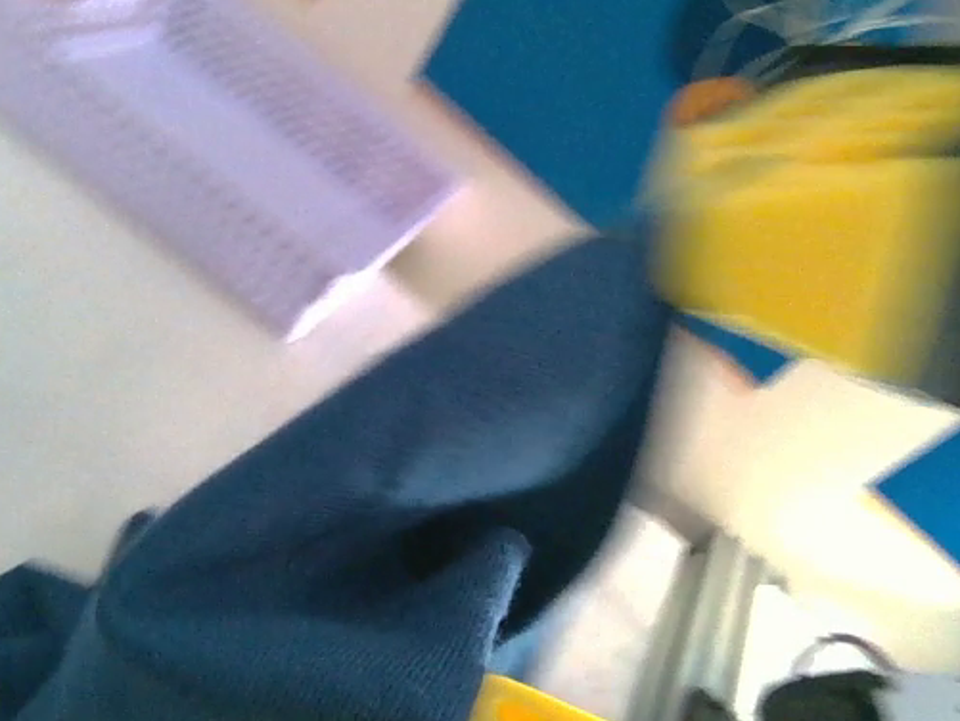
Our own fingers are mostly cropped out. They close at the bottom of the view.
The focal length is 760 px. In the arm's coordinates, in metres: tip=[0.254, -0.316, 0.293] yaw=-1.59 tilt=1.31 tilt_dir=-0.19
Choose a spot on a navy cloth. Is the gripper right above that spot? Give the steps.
Navy cloth: at (311, 572)
Where the gripper would land: below the image
Offset right in the image ≈ -0.022 m
Offset up in the image ≈ 0.013 m
Image right, in the arm's axes = (cos(yaw), sin(yaw)) = (cos(-1.59), sin(-1.59)) = (-0.019, -1.000)
Image up, in the arm's axes = (-sin(yaw), cos(yaw)) = (1.000, -0.019)
Move = offset right · image right + offset up · image up = -0.022 · (-0.019, -1.000) + 0.013 · (1.000, -0.019) = (0.013, 0.022) m
Target = tip + move = (0.254, -0.316) + (0.013, 0.022) = (0.267, -0.294) m
Length of the move = √(0.013² + 0.022²) = 0.026 m
Lined up (within 0.02 m)? 0.026 ≥ 0.02, so no
